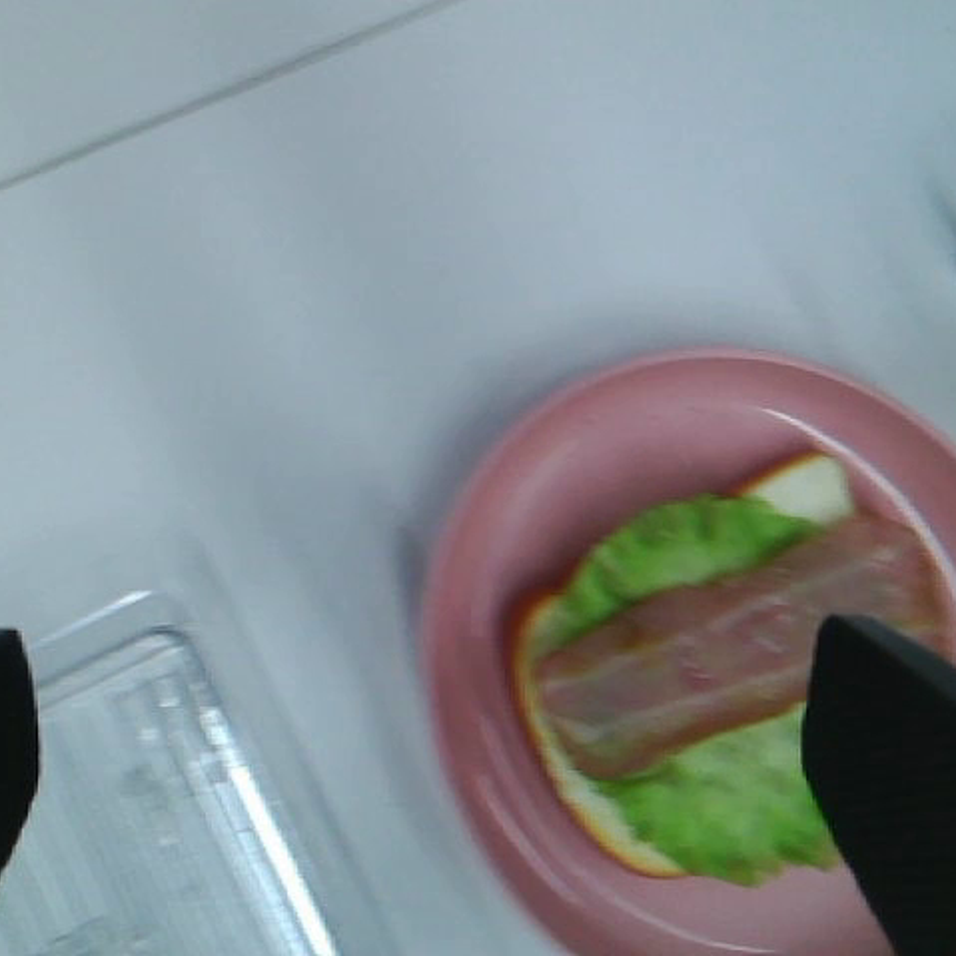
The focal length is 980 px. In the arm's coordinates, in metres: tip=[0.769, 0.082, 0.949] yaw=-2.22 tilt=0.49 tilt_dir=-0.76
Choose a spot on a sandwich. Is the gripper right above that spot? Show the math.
Sandwich: pixel (659, 667)
Spot straight below the gripper: (366, 606)
Gap right in the image ≈ 0.089 m
Gap up in the image ≈ -0.015 m
Image right, in the arm's axes = (cos(yaw), sin(yaw)) = (cos(-2.22), sin(-2.22)) = (-0.605, -0.797)
Image up, in the arm's axes = (-sin(yaw), cos(yaw)) = (0.797, -0.605)
Move = gap right × image right + gap up × image up = 0.089 × (-0.605, -0.797) + (-0.015) × (0.797, -0.605) = (-0.066, -0.062) m
Goal = tip + move = (0.769, 0.082) + (-0.066, -0.062) = (0.703, 0.020) m
Length of the move = √((-0.066)² + (-0.062)²) = 0.091 m
Lined up (within 0.02 m)? 0.091 ≥ 0.02, so no
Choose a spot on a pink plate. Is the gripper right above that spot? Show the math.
Pink plate: pixel (691, 422)
Spot straight below the gripper: (366, 606)
Gap right in the image ≈ 0.109 m
Gap up in the image ≈ 0.064 m
Image right, in the arm's axes = (cos(yaw), sin(yaw)) = (cos(-2.22), sin(-2.22)) = (-0.605, -0.797)
Image up, in the arm's axes = (-sin(yaw), cos(yaw)) = (0.797, -0.605)
Move = gap right × image right + gap up × image up = 0.109 × (-0.605, -0.797) + 0.064 × (0.797, -0.605) = (-0.015, -0.126) m
Goal = tip + move = (0.769, 0.082) + (-0.015, -0.126) = (0.754, -0.044) m
Length of the move = √((-0.015)² + (-0.126)²) = 0.127 m
Lined up (within 0.02 m)? 0.127 ≥ 0.02, so no
